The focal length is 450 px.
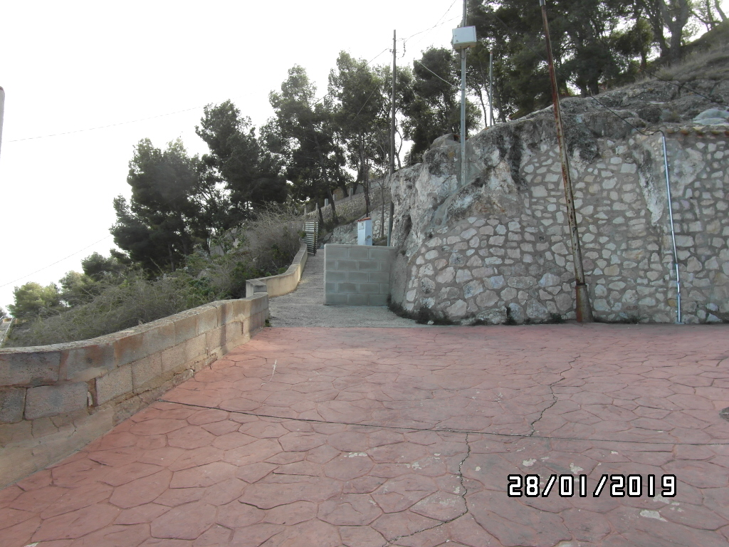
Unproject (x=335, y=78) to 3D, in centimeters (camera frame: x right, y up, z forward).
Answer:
(-192, 1297, 3009)

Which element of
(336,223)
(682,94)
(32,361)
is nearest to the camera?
(32,361)

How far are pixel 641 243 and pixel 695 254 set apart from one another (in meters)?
0.79

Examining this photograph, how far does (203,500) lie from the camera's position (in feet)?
8.39

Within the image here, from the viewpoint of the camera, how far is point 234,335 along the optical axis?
5.87 m

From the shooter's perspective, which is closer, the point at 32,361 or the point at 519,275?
the point at 32,361

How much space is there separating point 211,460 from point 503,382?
2789mm

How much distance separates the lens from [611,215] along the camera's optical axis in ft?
27.2

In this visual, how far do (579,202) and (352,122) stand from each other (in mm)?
22241

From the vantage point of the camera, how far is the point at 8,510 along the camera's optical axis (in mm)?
2508

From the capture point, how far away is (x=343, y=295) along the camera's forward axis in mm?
10648

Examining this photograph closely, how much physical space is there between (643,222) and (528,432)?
642 centimetres

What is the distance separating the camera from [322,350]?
19.4ft

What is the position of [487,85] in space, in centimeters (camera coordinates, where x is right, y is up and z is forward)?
(745, 1139, 2742)

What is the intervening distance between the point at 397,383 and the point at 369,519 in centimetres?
217

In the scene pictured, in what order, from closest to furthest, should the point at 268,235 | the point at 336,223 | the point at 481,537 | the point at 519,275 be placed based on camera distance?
the point at 481,537 < the point at 519,275 < the point at 268,235 < the point at 336,223

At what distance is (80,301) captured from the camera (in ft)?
27.3

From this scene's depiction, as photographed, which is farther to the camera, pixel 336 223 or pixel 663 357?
pixel 336 223

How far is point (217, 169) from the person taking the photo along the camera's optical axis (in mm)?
30781

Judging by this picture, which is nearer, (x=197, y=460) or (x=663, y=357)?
(x=197, y=460)

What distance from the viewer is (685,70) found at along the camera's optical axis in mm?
14812

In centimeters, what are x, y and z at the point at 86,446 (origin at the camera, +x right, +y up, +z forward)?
(-196, -122, 319)

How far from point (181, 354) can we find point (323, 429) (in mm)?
1850
